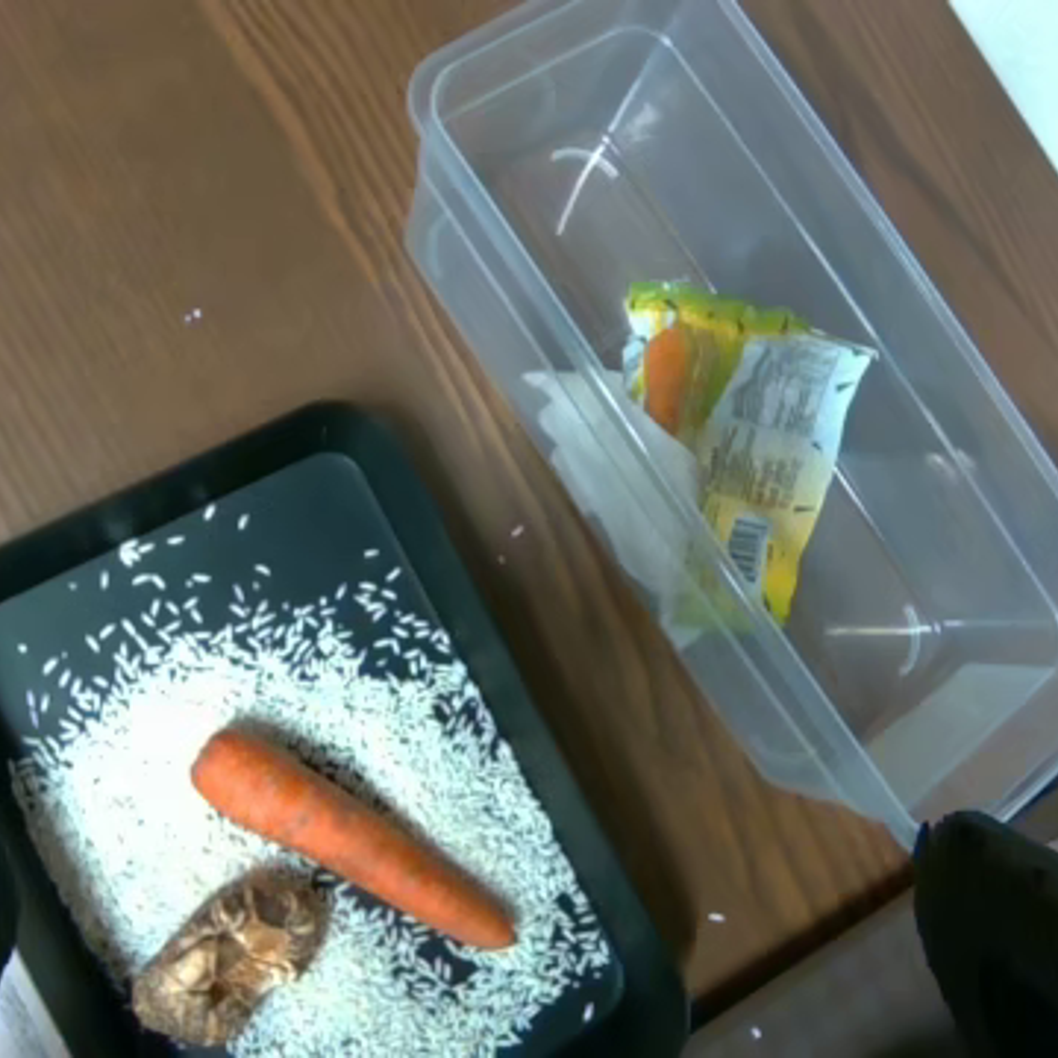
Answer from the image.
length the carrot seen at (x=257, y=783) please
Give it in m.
roughly 0.131 meters
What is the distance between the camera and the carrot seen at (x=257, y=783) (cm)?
roughly 33.2 centimeters
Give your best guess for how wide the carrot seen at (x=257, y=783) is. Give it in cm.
roughly 2.4 centimeters
